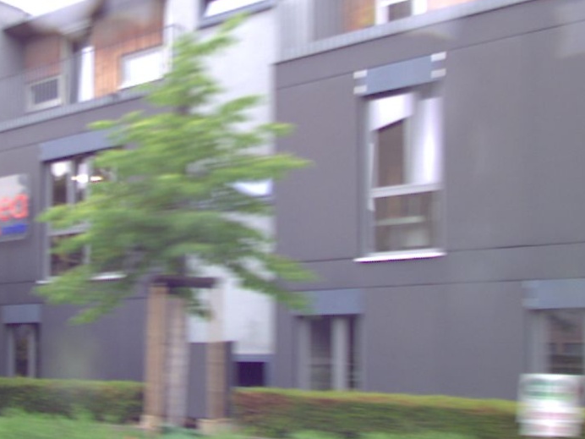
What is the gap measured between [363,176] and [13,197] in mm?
8565

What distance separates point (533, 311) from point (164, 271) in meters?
5.94

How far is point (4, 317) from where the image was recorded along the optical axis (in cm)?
1827

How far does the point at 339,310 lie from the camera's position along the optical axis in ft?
46.2

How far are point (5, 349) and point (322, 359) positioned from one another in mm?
7613

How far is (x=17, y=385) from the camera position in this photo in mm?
16355

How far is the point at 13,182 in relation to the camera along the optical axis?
18.5m

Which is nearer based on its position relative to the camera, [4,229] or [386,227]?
[386,227]

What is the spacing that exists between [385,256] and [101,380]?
6.46 metres

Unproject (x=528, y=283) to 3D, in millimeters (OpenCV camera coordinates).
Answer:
(3281, 922, 12609)

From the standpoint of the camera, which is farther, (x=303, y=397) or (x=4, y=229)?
(x=4, y=229)

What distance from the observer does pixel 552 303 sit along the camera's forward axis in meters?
12.4

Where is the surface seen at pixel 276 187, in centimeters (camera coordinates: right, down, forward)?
(-18, -30, 849)

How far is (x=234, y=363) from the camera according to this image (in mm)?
14514

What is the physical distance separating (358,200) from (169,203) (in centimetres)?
544

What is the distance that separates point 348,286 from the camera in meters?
14.0

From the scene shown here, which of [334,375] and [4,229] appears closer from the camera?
[334,375]

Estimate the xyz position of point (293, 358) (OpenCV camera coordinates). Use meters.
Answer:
(0.02, 2.28, 14.29)

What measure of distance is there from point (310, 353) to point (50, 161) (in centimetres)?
748

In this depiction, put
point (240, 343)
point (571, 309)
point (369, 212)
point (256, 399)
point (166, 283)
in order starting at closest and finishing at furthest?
point (166, 283) < point (571, 309) < point (256, 399) < point (369, 212) < point (240, 343)

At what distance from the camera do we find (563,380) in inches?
252

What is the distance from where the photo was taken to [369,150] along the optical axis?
14.3m

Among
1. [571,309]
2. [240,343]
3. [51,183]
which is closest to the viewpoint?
[571,309]
